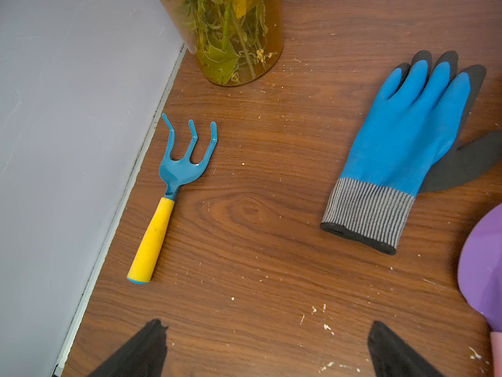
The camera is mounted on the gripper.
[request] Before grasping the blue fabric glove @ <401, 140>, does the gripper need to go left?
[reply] no
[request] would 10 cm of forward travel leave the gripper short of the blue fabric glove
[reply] yes
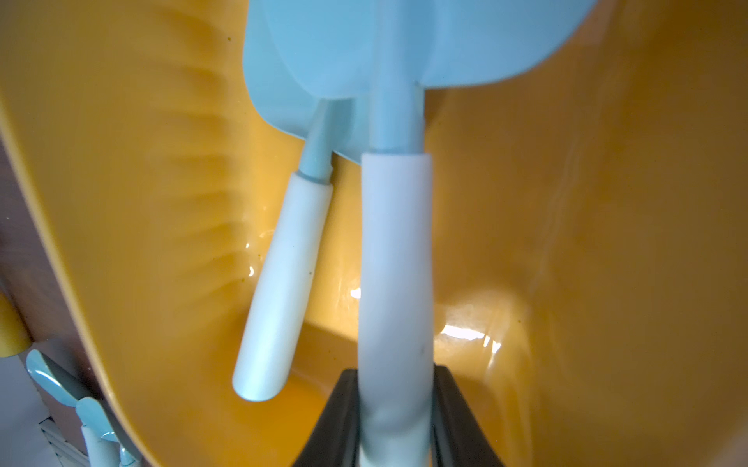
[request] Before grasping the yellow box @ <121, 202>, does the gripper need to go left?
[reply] yes
